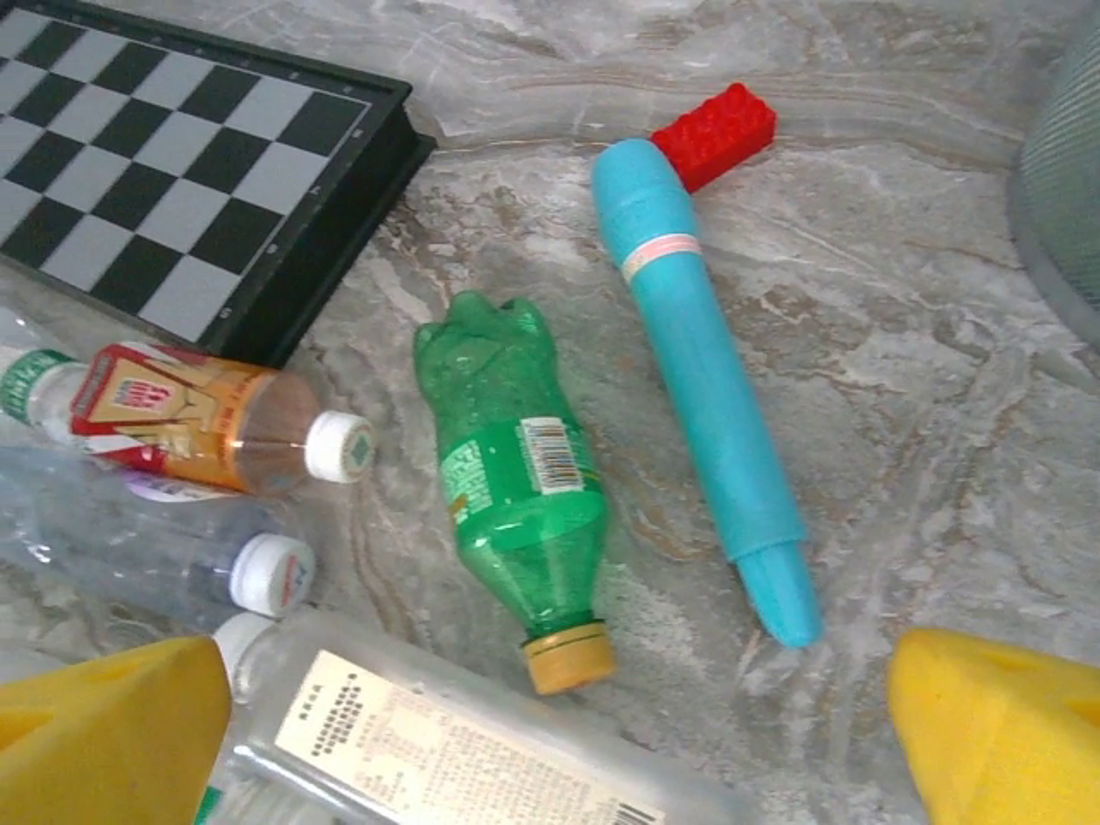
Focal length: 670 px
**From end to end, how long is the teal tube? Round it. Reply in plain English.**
The estimated length of the teal tube is 23cm.

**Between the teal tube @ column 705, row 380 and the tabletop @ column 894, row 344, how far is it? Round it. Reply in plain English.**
Taking depth into account, the tabletop and the teal tube are 10cm apart.

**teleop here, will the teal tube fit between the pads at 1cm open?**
No

